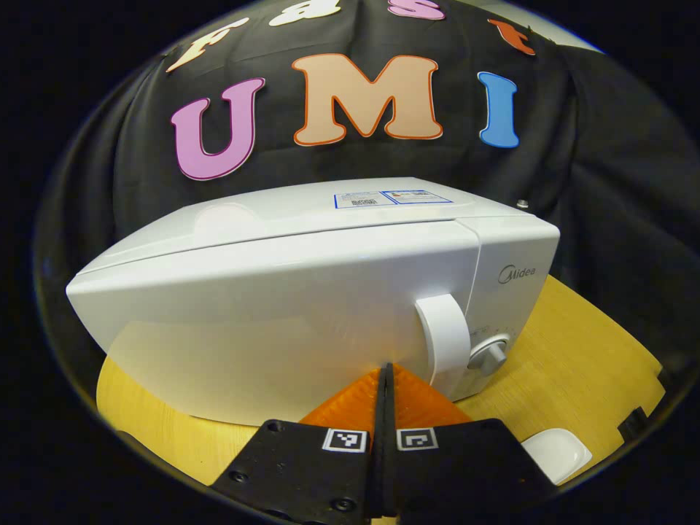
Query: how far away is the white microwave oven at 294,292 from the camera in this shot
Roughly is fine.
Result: Looking through the camera, the white microwave oven at 294,292 is about 0.10 m away.
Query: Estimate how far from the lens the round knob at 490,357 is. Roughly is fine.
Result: In camera coordinates, the round knob at 490,357 has a depth of 0.14 m.
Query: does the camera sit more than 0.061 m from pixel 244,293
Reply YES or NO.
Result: YES
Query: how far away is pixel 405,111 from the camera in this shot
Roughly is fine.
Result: From the viewpoint of this photo, pixel 405,111 is 0.42 m away.
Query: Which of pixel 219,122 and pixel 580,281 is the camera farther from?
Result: Of pixel 219,122 and pixel 580,281, the camera is farther from pixel 580,281.
